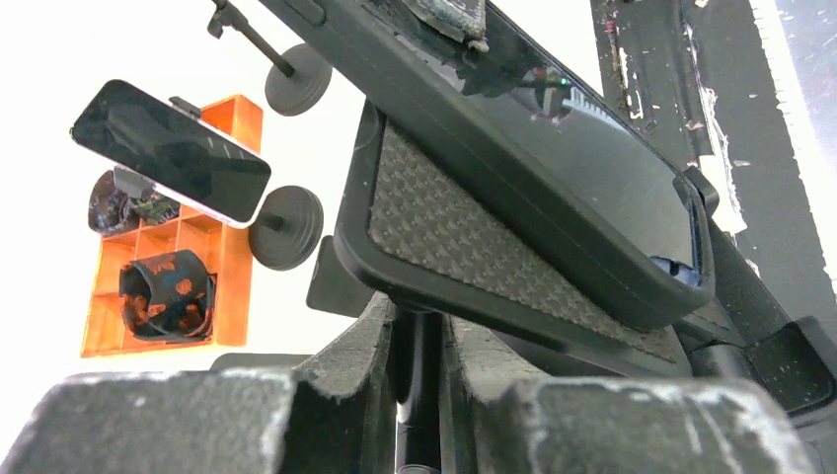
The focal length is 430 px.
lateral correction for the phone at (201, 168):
Left
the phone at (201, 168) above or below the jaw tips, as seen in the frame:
Above
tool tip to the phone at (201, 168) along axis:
20.3 centimeters
